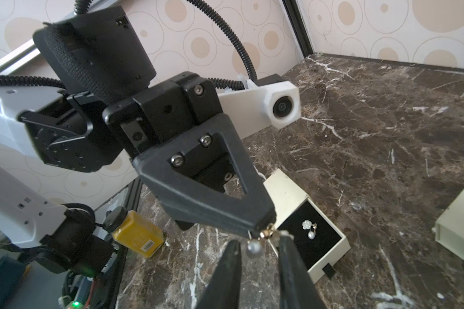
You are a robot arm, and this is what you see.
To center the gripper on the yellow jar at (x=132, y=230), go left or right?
left
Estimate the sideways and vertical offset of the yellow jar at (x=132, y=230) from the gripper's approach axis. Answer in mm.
left: 237 mm / down: 224 mm
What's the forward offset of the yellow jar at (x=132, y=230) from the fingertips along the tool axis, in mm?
192 mm
